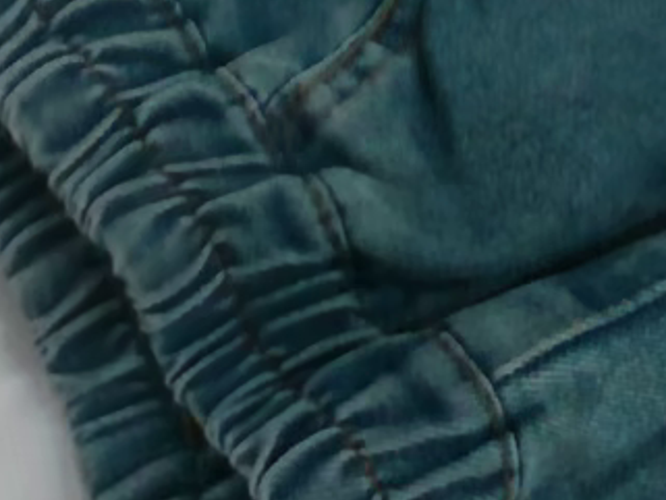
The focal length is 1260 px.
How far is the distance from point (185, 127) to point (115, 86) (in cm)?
1.6

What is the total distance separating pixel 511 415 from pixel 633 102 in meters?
0.080

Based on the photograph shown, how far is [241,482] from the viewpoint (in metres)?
0.233

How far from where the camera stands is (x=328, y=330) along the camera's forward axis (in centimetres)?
23.6

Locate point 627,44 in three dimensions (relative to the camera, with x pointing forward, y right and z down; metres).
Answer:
(0.278, 0.064, -0.045)

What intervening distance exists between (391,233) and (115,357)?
0.057m

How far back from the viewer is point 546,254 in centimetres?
25.6

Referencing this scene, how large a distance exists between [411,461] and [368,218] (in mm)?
48

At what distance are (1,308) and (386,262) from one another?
0.073 meters

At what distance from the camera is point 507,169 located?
26.1cm

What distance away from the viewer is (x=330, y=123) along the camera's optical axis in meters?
0.254

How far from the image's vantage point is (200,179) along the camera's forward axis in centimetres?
23.6

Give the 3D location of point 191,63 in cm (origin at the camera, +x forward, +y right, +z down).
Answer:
(24.9, -2.8, -3.7)

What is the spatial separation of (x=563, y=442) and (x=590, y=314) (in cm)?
2.6

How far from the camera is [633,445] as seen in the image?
0.813 ft

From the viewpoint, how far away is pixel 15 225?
23.7cm

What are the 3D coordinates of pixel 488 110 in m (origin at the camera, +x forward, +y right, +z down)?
(0.266, 0.033, -0.029)

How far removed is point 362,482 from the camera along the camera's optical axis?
0.223 m
